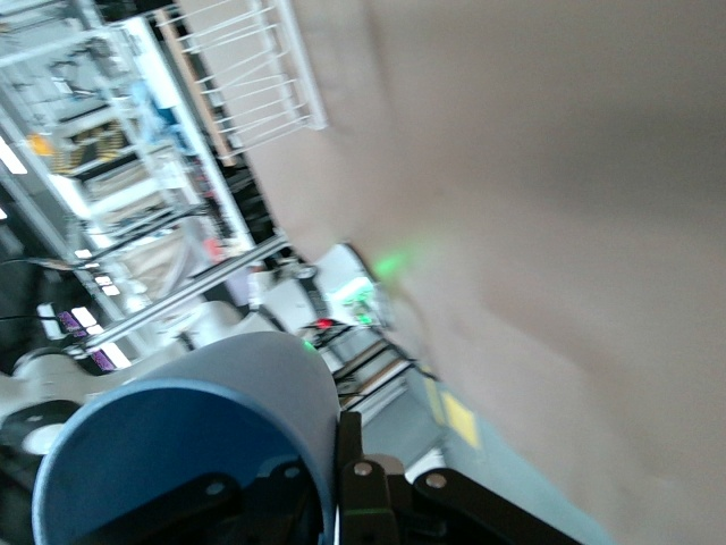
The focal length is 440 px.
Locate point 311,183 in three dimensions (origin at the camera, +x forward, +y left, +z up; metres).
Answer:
(1.060, 0.131, 0.219)

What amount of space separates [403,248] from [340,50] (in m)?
0.331

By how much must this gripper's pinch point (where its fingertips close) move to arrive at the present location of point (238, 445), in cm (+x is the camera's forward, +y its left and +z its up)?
(2.2, 4.3, -1.3)

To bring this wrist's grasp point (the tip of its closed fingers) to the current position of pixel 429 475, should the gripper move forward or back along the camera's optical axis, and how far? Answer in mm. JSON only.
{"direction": "back", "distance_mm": 53}

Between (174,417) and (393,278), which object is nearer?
(174,417)

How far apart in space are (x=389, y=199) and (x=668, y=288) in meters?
0.449

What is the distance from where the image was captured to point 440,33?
1.412 ft

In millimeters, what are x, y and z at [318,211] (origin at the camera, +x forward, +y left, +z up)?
(1133, 123, 161)

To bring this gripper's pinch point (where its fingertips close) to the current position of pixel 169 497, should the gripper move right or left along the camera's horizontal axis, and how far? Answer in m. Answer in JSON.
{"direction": "left", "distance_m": 0.037}

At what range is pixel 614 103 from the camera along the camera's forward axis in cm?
31.7

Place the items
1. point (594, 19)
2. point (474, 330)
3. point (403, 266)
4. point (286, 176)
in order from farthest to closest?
point (286, 176) > point (403, 266) > point (474, 330) > point (594, 19)

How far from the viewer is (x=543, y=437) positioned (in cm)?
68.0

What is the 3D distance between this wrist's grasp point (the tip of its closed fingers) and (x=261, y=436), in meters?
0.046

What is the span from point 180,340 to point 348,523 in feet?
3.323

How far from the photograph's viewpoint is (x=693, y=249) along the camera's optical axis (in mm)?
320

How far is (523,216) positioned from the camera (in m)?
0.462

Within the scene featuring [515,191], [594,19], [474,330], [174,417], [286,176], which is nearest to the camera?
[174,417]

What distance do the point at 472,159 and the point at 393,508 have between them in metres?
0.438

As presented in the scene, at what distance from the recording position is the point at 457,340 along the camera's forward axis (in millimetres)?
777

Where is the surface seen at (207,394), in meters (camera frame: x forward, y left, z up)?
(0.182, 0.066, -0.050)

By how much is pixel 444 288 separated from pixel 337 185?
13.21 inches

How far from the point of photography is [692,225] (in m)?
0.313

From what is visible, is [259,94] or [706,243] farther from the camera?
[259,94]

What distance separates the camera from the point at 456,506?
99mm

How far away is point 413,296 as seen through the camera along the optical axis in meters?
0.862

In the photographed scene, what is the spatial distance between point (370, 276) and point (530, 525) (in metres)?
0.927

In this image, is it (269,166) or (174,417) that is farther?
(269,166)
